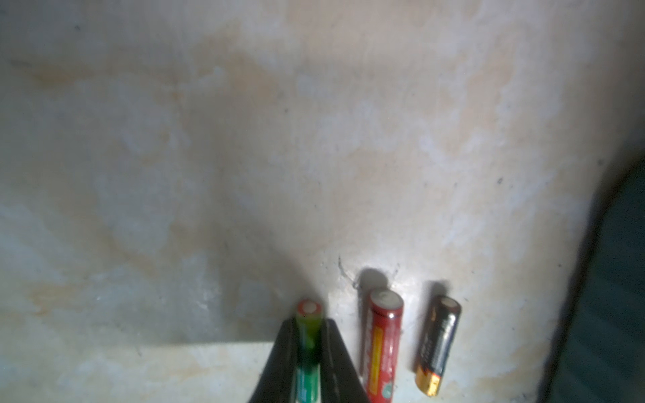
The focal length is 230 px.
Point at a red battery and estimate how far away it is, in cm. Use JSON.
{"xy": [386, 301], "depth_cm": 8.8}
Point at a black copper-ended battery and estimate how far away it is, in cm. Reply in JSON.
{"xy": [444, 308], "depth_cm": 9.3}
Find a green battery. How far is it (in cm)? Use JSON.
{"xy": [310, 309], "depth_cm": 8.5}
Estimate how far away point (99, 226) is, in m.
0.078
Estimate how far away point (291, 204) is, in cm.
8.3
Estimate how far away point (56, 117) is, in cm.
6.9
